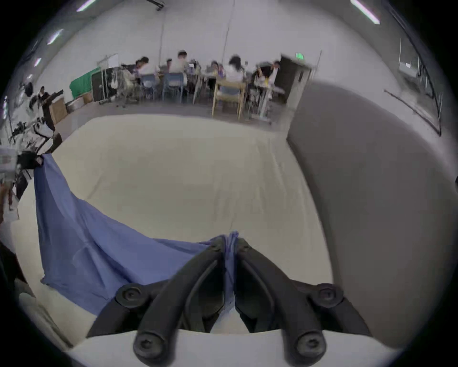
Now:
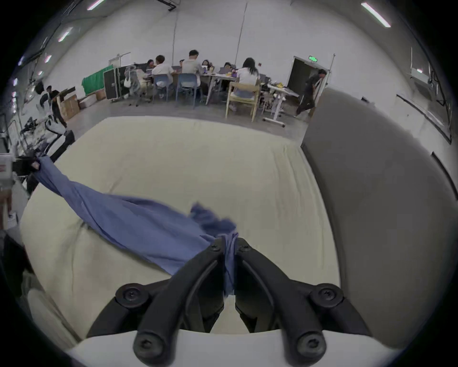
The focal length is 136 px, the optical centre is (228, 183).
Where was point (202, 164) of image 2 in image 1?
[188, 161]
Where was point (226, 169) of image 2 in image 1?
[212, 165]
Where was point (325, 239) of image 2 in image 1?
[314, 229]
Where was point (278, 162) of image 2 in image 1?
[264, 157]
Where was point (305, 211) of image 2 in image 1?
[292, 203]
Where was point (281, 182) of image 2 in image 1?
[267, 176]
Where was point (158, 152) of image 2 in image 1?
[145, 152]
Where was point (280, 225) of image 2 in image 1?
[267, 217]
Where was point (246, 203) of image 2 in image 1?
[232, 197]
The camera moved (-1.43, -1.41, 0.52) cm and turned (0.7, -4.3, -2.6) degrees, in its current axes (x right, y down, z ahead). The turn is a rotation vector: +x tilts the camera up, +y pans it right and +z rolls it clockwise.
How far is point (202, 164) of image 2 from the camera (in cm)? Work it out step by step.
Same point in image 1: (188, 161)
Lens distortion: small
Without the rotation = (188, 161) rotated by (-0.7, 4.3, 2.6) degrees = (200, 162)
Disparity in x = 200 − 202 = -2 px, too small to triangulate
Estimated depth ≈ 60.0 cm
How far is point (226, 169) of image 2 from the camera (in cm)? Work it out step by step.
Same point in image 1: (212, 165)
Lens distortion: small
Without the rotation = (212, 165) rotated by (-0.7, 4.3, 2.6) degrees = (223, 166)
Disparity in x = 223 − 226 = -3 px, too small to triangulate
Estimated depth ≈ 59.8 cm
